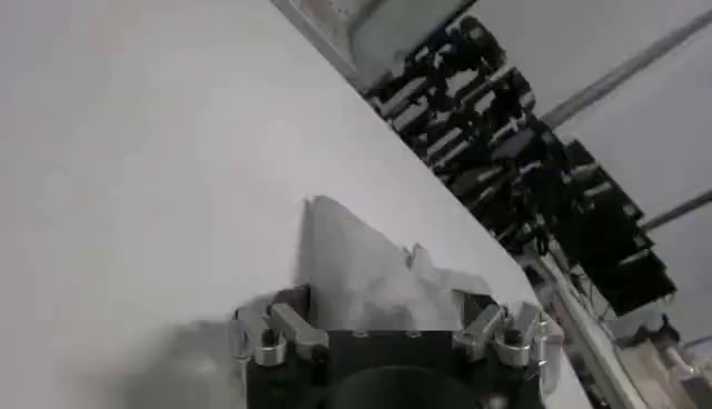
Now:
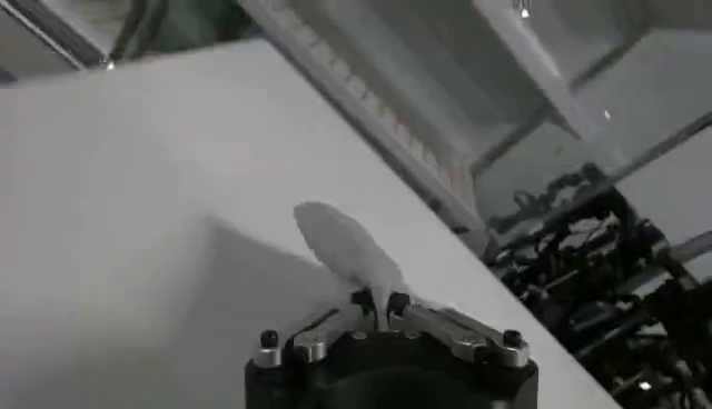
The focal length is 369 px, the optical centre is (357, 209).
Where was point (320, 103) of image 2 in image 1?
out of view
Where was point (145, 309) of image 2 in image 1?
out of view
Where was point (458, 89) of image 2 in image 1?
out of view
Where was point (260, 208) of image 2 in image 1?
out of view
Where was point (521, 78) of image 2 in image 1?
out of view
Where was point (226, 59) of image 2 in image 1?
out of view
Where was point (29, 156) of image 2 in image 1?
out of view
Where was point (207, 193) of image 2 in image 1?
out of view
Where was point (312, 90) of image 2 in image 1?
out of view
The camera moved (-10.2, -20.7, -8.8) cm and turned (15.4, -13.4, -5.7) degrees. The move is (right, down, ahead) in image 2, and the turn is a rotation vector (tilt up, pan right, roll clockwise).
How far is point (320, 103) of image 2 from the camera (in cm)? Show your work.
Match in image 1: out of view, so can't triangulate
Depth by eye ≈ 56.2 cm
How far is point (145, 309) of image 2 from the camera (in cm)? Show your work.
Match in image 1: out of view, so can't triangulate
Depth by eye ≈ 21.1 cm
